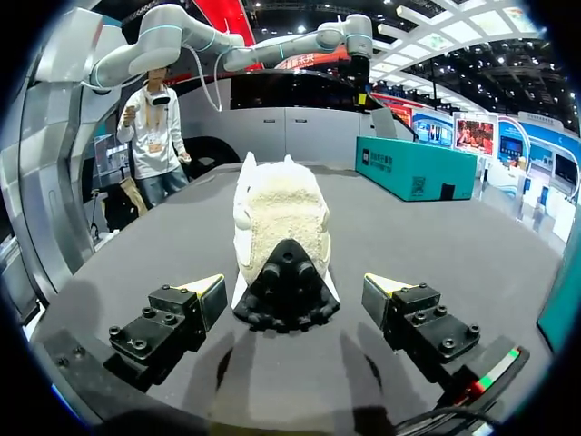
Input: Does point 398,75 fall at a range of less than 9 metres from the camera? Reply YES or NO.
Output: YES.
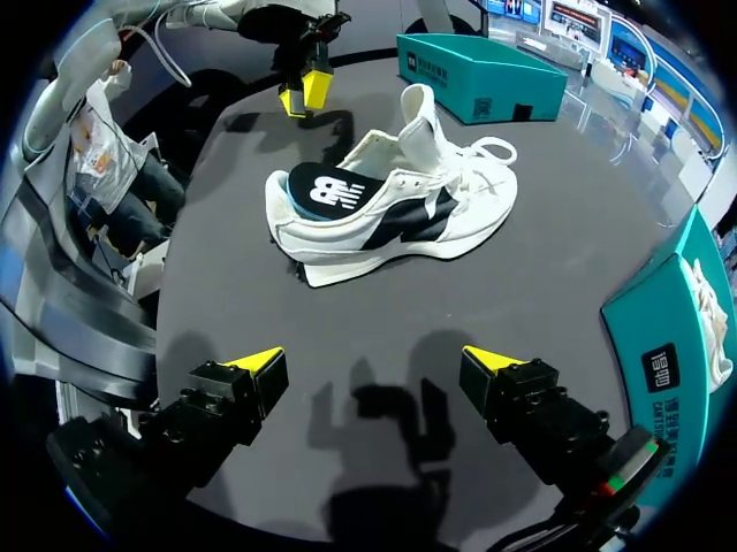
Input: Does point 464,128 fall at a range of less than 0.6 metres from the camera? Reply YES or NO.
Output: YES.
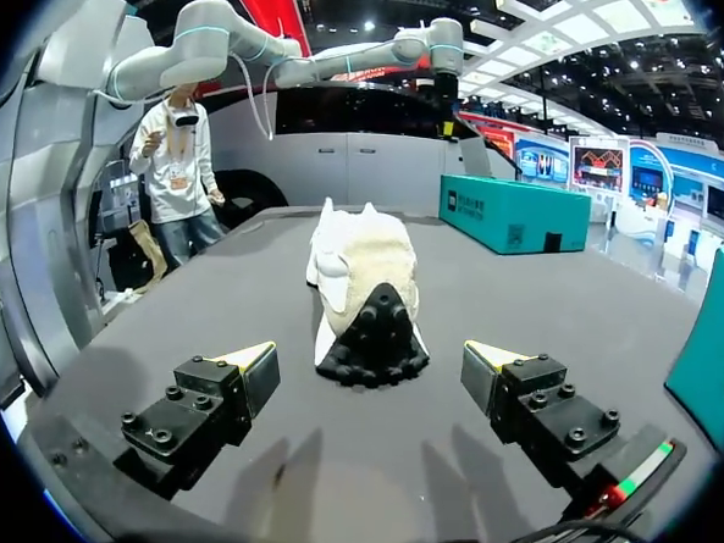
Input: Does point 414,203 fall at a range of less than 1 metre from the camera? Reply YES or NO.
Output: NO.
